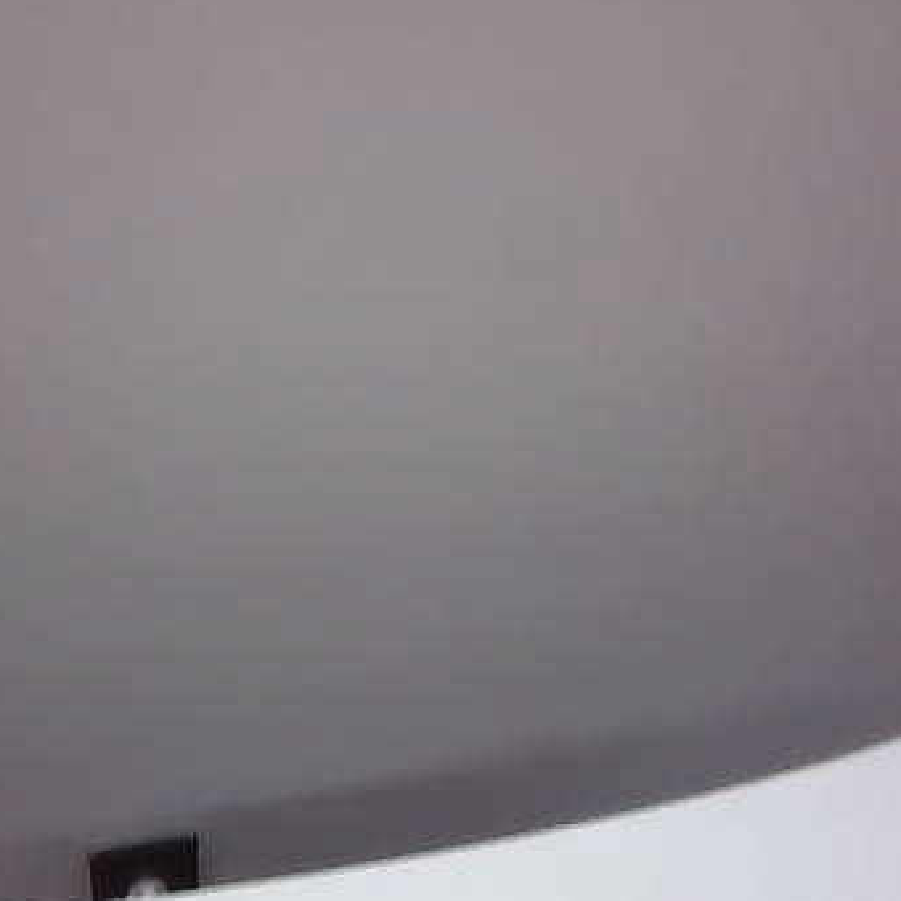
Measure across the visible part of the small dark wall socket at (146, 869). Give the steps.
True size ≈ 8.3 cm
Edge pixels: (91, 877), (196, 862)
Apparent size = √((196 − 91)² + (877 − 862)²) = 106 px
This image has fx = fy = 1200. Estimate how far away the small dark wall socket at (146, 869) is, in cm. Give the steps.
Depth = focal length × true size / apparent size = 1200 × 8.3 / 106 = 94.0 cm
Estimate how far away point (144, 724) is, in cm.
89.8
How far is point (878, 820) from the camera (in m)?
0.618
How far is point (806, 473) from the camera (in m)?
0.970
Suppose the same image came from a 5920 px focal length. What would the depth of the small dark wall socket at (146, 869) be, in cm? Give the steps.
Depth = focal length × true size / apparent size = 5920 × 8.3 / 106 = 463.5 cm
